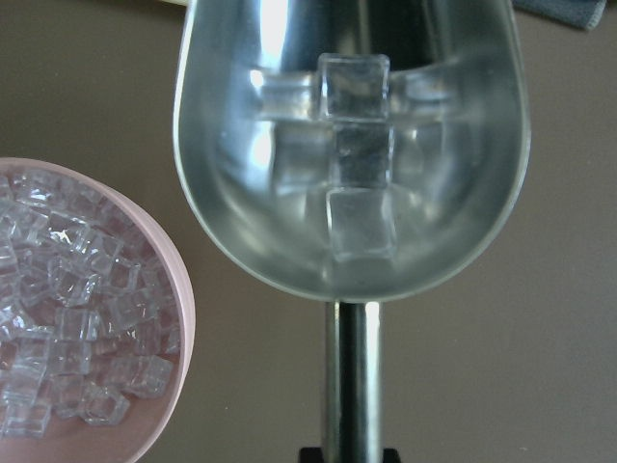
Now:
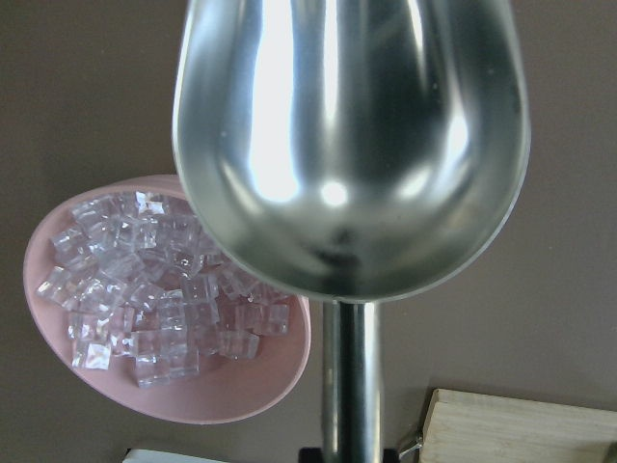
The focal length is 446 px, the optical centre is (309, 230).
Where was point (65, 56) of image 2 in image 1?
[20, 76]
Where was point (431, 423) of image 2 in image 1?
out of view
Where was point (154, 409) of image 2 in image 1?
out of view
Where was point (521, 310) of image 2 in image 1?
[426, 414]
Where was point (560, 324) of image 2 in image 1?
[467, 438]
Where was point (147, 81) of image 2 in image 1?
[91, 111]
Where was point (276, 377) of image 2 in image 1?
[133, 442]
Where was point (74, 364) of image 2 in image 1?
out of view
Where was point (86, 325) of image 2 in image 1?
out of view
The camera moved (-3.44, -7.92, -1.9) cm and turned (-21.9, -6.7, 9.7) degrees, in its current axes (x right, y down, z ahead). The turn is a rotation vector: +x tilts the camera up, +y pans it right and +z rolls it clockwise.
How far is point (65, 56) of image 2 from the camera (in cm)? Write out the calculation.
In image 1: (20, 76)
Lens distortion: small
Without the rotation = (20, 76) rotated by (21.9, 6.7, -9.7) degrees = (0, -72)
Shift in y = -72 - 56 = -128 px
Pixels from centre = -72 - 230 = -302 px
Depth = (focal length * move down - pixels from centre * move ahead) / shift = (446 * (-7.92) - (-302) * (-1.9)) / (-128) = (-3532.32 - 573.8) / (-128) = -4106.12 / (-128) = 32.1 cm
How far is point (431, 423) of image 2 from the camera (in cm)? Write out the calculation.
In image 1: out of view, so can't triangulate
Depth: about 41.9 cm
